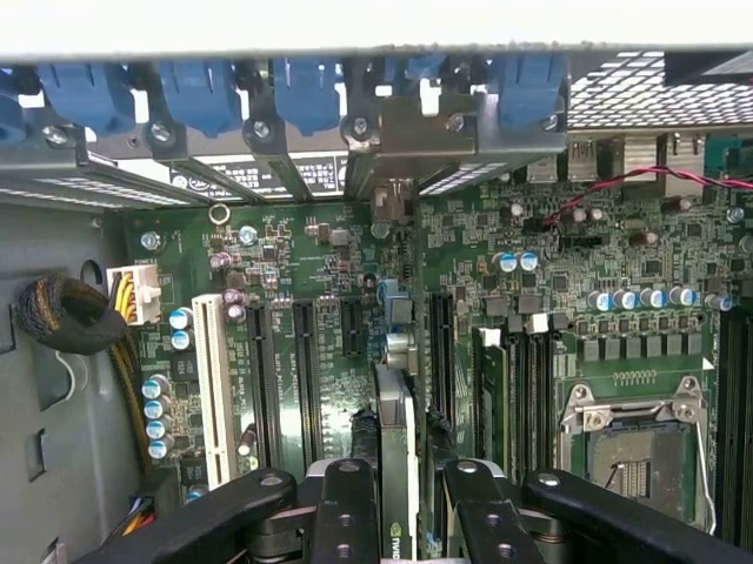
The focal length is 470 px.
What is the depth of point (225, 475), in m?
0.20
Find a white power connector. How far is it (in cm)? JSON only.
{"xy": [147, 290], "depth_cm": 18.6}
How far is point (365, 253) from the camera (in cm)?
20.8
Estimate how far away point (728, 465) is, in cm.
23.0
